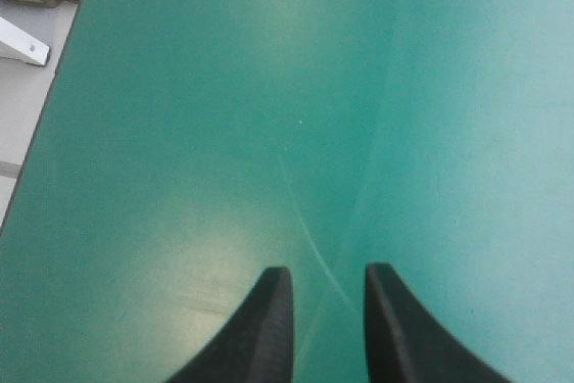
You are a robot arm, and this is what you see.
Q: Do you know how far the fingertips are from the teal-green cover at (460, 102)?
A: 15.0 cm from the fingertips.
